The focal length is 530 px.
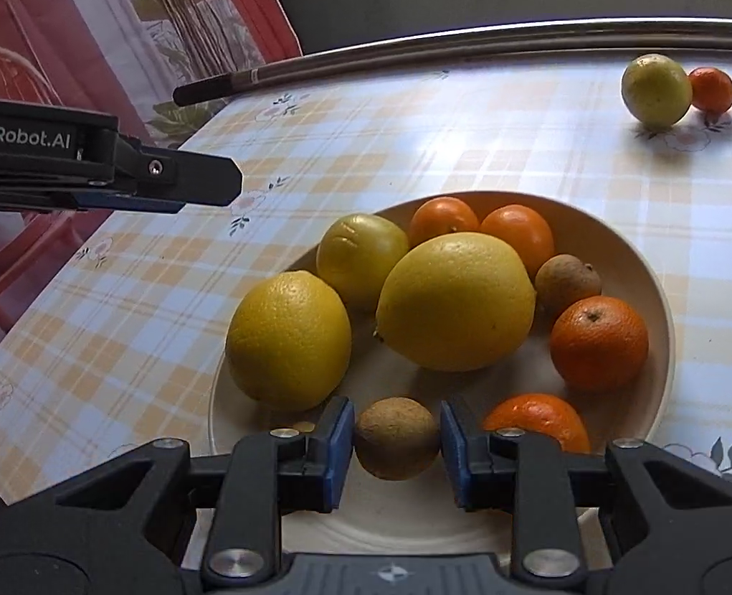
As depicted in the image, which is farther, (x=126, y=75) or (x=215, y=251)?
(x=126, y=75)

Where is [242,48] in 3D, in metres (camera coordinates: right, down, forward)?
(-0.246, -0.483, 0.951)

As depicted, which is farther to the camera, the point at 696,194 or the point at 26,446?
the point at 26,446

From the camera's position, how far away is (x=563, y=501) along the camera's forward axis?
7.1 centimetres

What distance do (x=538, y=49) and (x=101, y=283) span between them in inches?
17.07

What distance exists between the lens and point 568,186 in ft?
0.95

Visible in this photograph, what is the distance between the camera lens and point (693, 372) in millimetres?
186

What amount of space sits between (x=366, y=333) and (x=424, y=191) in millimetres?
121

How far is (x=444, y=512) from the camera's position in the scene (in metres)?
0.18

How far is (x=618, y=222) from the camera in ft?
0.84

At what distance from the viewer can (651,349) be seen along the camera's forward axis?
0.591ft

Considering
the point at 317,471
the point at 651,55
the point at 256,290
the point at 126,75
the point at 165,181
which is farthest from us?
the point at 126,75

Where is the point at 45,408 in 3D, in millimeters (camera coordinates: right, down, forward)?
(-225, 79, 322)

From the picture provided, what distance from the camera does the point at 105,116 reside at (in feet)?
0.42

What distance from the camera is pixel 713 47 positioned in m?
0.34

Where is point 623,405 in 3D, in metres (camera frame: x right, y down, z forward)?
(0.095, 0.041, 0.179)

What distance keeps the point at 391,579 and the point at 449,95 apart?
42.9cm

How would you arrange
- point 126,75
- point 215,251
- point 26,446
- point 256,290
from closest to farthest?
point 256,290
point 26,446
point 215,251
point 126,75

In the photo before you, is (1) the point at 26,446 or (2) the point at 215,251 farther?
(2) the point at 215,251

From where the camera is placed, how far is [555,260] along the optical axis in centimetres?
21.8

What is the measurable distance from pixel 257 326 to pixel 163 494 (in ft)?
0.47

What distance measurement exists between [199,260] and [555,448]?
0.33m

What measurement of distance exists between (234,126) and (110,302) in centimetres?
26.0
